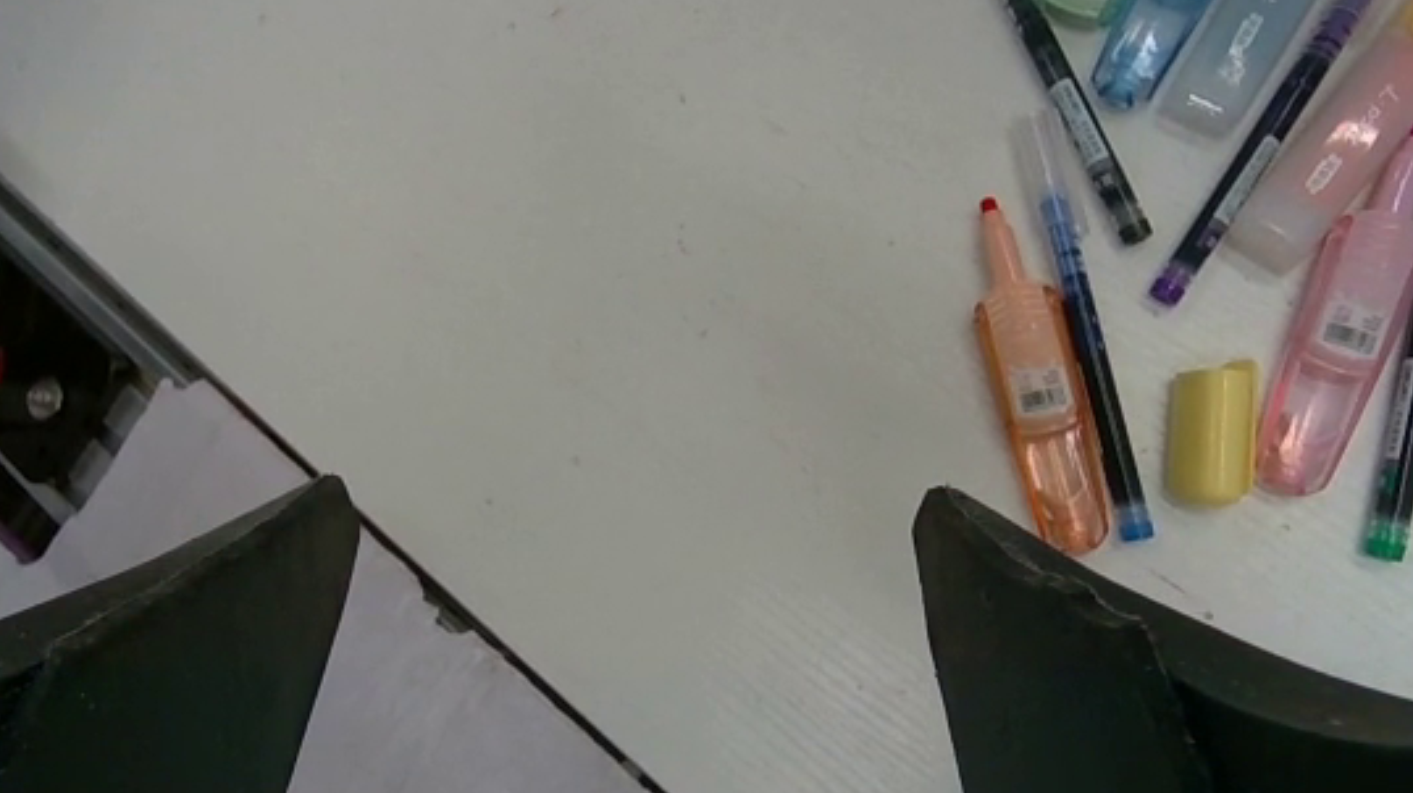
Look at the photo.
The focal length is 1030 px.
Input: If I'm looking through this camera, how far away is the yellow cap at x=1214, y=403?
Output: 29.7 centimetres
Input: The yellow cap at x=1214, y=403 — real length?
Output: 4.0 centimetres
